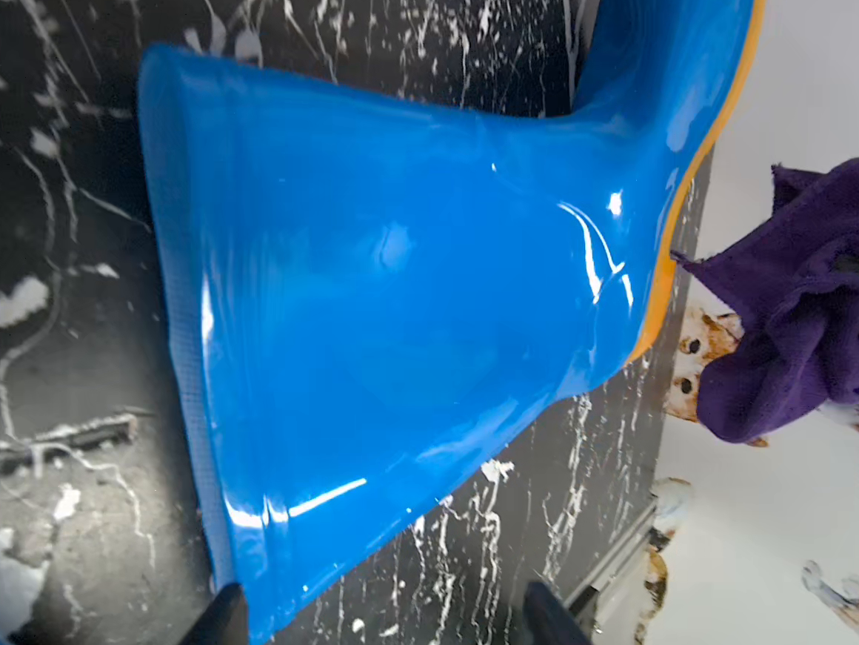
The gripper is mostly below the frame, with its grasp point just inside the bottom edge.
how far do I still have to push forward to be even with the cloth at pixel [831, 308]
(in mm) Answer: 153
Where does the cloth at pixel [831, 308] sit, left or right, with respect to the gripper? Answer: right
